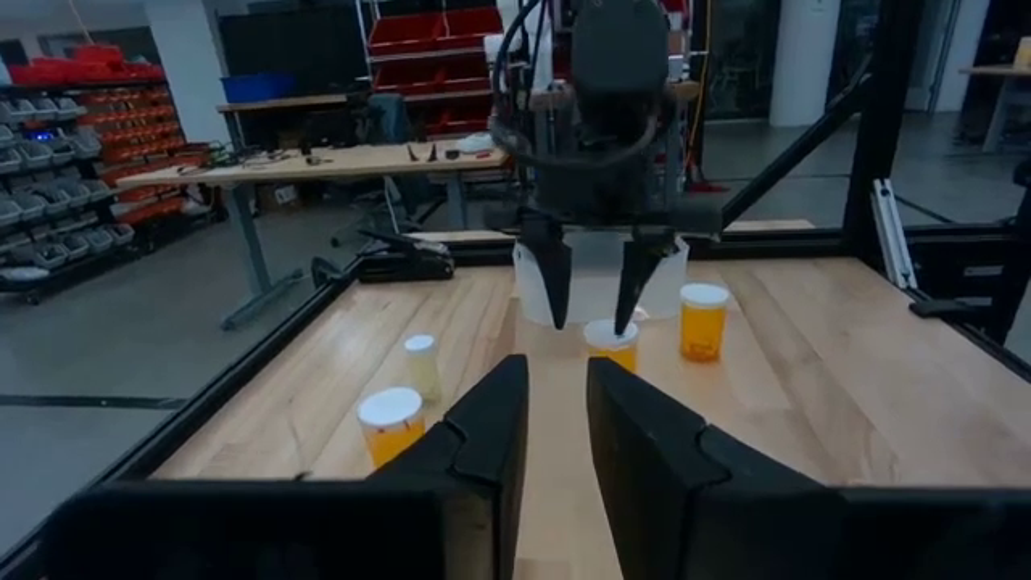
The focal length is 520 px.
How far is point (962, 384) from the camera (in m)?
0.443
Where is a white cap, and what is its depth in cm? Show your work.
Pixel: (392, 408)
Endpoints: (357, 415), (421, 399)
Size in the image = sqrt((421 - 357)**2 + (415 - 399)**2) = 66 px
Physical size ~ 4.4 cm
Depth = focal length * physical size / size in the image = 520 * 4.4 / 66 = 34.7 cm
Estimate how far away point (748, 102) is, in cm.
507.1
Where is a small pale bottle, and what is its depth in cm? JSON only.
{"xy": [421, 345], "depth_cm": 45.5}
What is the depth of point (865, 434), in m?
0.398
